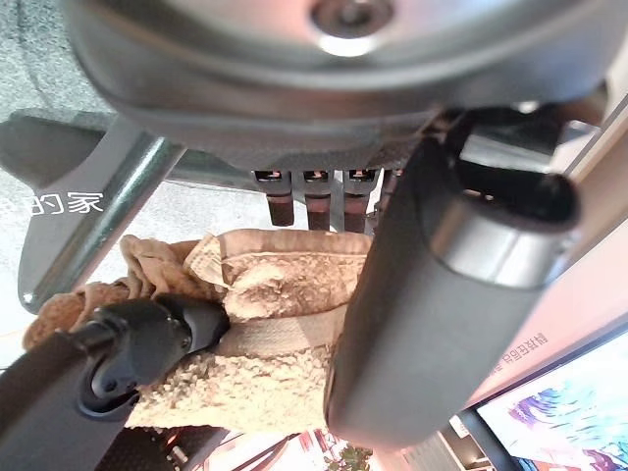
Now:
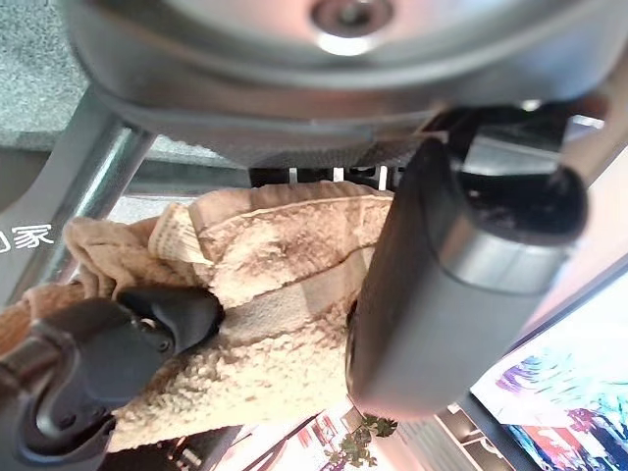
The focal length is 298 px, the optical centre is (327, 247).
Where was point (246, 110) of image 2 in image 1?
on the gripper
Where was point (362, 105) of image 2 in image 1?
on the gripper
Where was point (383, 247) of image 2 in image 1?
on the gripper
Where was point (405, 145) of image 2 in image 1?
on the gripper
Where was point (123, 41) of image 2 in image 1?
on the gripper
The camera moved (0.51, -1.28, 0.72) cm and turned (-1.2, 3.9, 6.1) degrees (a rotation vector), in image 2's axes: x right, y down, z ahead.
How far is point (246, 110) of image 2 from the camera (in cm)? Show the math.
In image 1: it moves with the camera, so can't triangulate
Depth ≈ 5.0 cm
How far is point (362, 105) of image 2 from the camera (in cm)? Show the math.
In image 1: it moves with the camera, so can't triangulate
Depth ≈ 4.8 cm
